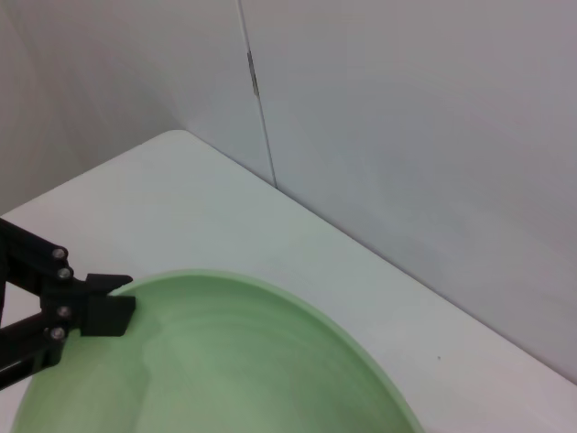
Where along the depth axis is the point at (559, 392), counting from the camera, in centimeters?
41.2
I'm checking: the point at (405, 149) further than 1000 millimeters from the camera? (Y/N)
N
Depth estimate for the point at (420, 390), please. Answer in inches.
16.7
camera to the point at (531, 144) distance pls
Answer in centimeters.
33.2
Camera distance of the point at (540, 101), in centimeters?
31.3
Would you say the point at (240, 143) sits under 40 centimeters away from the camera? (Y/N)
N
